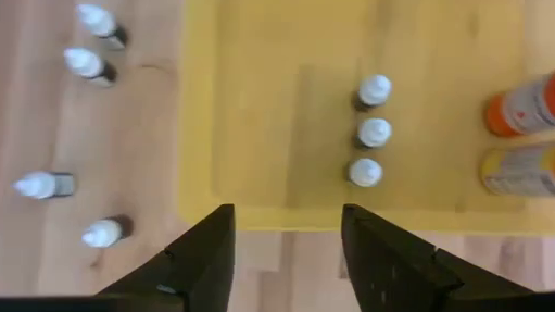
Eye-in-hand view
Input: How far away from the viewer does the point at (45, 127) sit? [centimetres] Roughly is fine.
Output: 26 centimetres
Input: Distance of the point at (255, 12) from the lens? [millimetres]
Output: 274 millimetres
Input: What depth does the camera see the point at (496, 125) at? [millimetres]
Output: 256 millimetres
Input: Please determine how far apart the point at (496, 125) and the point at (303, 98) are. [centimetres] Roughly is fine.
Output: 14 centimetres
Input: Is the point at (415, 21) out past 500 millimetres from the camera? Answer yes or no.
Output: no
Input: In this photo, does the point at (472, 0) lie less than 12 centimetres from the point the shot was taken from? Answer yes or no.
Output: no
